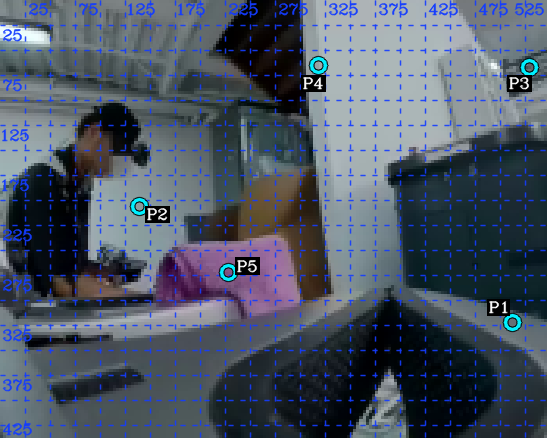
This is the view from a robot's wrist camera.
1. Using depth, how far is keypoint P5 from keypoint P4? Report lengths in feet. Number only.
3.3
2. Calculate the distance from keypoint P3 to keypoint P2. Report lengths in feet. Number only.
21.9
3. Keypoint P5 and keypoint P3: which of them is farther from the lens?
keypoint P3
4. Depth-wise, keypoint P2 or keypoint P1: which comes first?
keypoint P1
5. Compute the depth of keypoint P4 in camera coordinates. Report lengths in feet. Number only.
3.1
